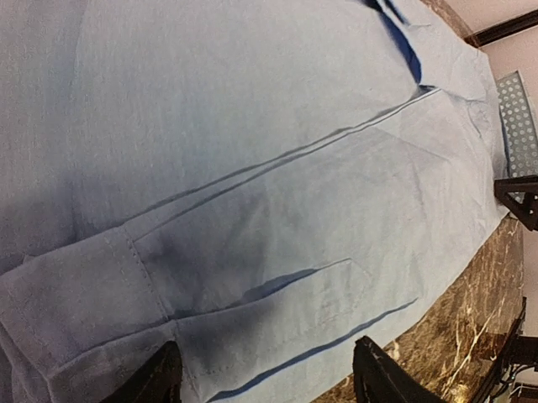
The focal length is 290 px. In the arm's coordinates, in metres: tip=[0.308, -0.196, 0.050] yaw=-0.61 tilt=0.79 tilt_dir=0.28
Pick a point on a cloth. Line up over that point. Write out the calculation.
Cloth: pixel (252, 168)
Spot straight below the gripper: (239, 339)
Error right in the image ~ 0.007 m
Error up in the image ~ 0.074 m
Image right, in the arm's axes = (cos(yaw), sin(yaw)) = (cos(-0.61), sin(-0.61)) = (0.820, -0.573)
Image up, in the arm's axes = (-sin(yaw), cos(yaw)) = (0.573, 0.820)
Move = error right * image right + error up * image up = 0.007 * (0.820, -0.573) + 0.074 * (0.573, 0.820) = (0.048, 0.057) m
Target = tip + move = (0.308, -0.196) + (0.048, 0.057) = (0.356, -0.139) m
Distance to move = sqrt(0.048**2 + 0.057**2) = 0.075 m
Lined up already (within 0.02 m)? 0.075 >= 0.02, so no
